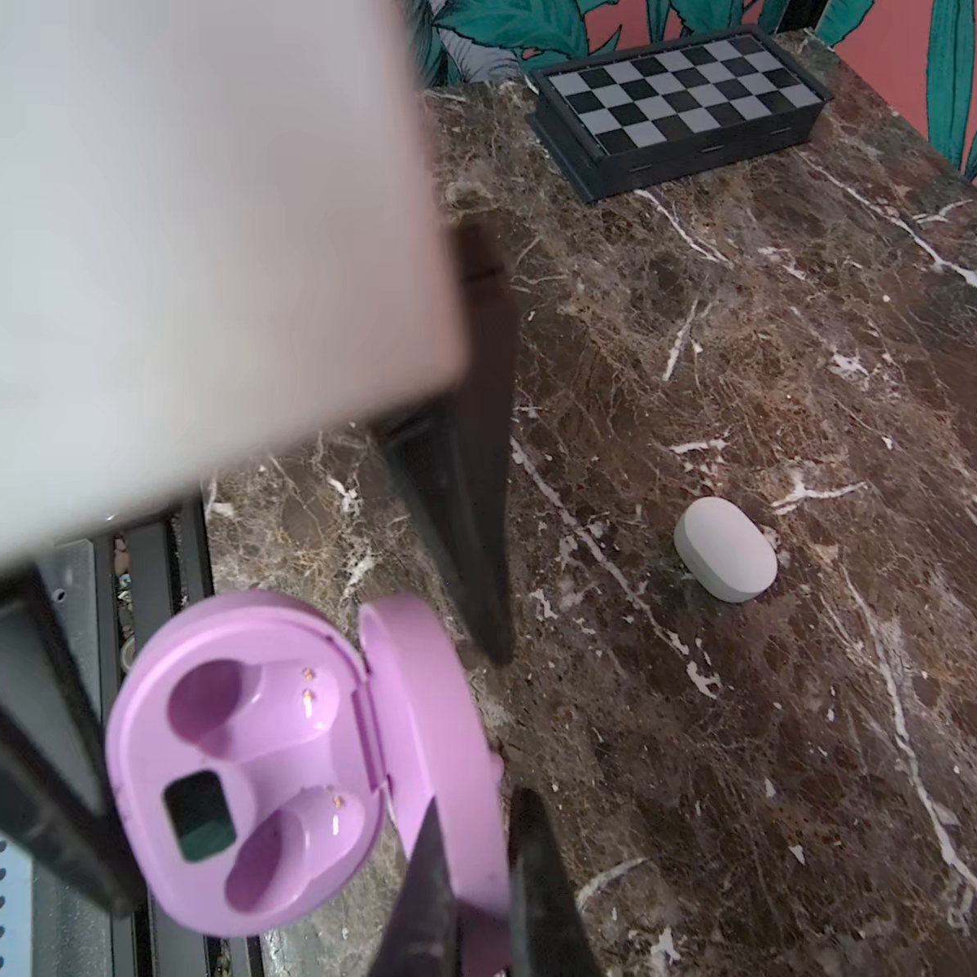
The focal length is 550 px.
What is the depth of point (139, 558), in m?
0.32
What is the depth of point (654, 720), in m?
0.30
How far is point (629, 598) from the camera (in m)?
0.33
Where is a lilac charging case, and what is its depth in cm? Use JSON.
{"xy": [269, 741], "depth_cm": 9.3}
